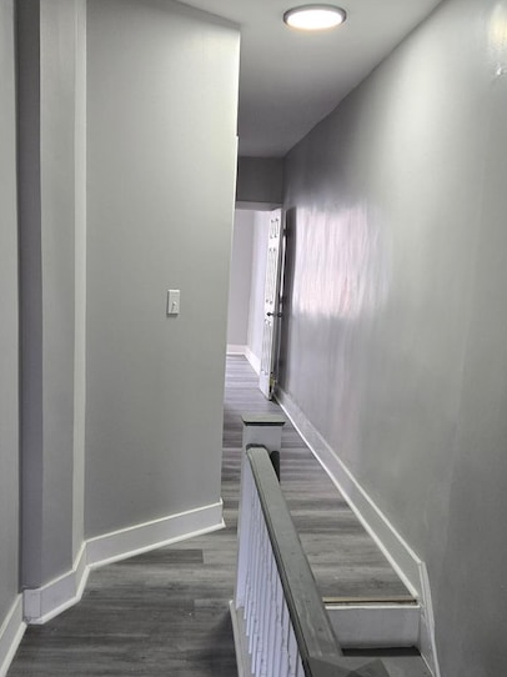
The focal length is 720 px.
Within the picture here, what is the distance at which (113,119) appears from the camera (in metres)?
3.12

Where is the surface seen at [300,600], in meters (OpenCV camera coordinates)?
(0.10, 0.55, 1.47)

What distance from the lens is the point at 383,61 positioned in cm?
404

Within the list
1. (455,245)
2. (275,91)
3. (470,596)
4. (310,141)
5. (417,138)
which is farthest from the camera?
(310,141)

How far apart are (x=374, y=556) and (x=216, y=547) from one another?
80 cm

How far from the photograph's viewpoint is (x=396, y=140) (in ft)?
12.4

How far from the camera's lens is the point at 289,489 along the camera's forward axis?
4.51 m

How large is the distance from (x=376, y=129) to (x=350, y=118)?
0.67 meters

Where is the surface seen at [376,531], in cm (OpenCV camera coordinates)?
(64, 100, 366)

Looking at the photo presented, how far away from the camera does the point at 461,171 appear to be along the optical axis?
2.84 meters

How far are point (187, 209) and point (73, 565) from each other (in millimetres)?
1701

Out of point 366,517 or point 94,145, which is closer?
point 94,145

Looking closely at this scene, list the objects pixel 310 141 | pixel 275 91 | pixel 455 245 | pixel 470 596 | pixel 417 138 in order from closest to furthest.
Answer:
1. pixel 470 596
2. pixel 455 245
3. pixel 417 138
4. pixel 275 91
5. pixel 310 141

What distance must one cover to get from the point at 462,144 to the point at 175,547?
229cm

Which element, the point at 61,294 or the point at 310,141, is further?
the point at 310,141

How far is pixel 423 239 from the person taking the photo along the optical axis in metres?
3.23

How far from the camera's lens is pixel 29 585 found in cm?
277

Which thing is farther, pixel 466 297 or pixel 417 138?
pixel 417 138

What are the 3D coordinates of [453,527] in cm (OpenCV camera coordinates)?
(75, 70, 263)

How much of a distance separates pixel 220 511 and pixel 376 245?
1.69 metres

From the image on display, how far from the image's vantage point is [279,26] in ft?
11.8

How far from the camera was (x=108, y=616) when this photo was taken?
9.40ft

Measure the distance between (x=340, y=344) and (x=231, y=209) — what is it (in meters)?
1.47
